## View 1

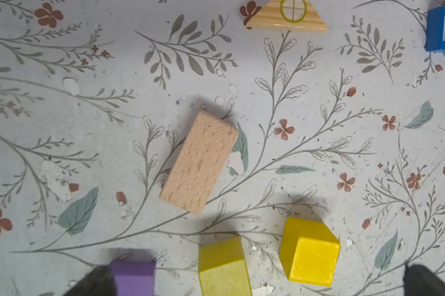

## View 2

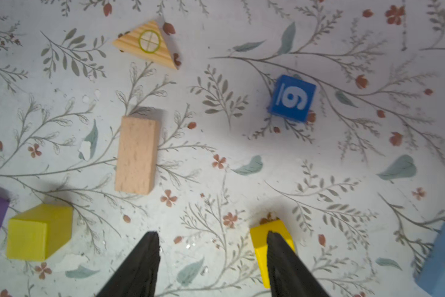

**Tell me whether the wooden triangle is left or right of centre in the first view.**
right

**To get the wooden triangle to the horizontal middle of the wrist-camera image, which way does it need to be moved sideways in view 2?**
right

